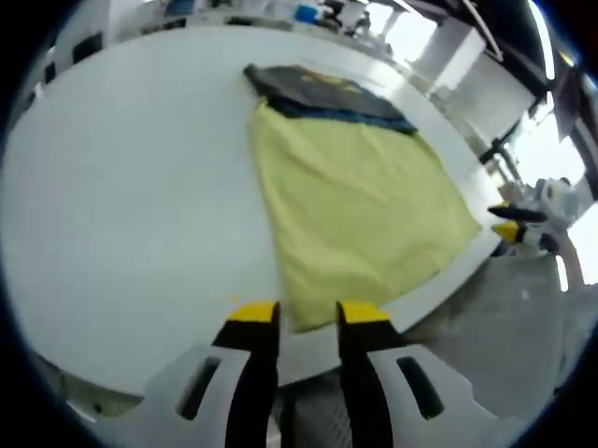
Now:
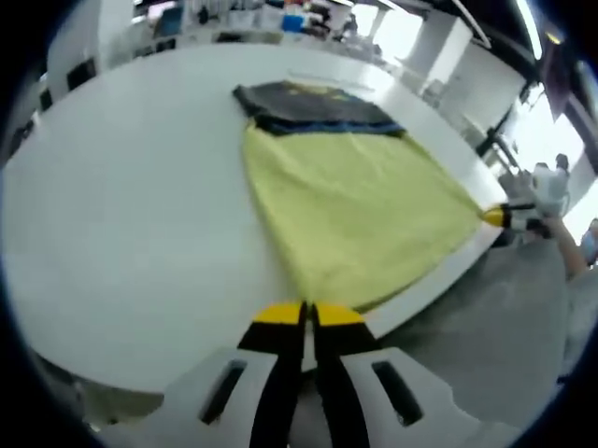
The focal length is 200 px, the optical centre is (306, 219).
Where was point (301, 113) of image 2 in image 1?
[313, 98]
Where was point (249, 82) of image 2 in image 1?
[260, 63]
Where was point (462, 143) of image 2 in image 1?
[468, 149]
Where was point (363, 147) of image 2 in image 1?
[374, 140]
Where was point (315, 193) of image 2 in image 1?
[325, 181]
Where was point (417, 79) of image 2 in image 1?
[425, 83]
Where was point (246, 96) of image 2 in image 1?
[257, 76]
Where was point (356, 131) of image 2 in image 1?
[369, 123]
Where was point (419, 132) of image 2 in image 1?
[427, 132]
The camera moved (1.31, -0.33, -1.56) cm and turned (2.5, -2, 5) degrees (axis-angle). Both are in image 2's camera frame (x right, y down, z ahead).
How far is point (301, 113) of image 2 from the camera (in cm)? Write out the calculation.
In image 1: (313, 98)
Lens distortion: too large to triangulate
Depth ≈ 29.1 cm
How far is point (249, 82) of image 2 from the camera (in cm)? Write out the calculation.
In image 1: (260, 63)
Lens distortion: too large to triangulate
Depth ≈ 34.7 cm
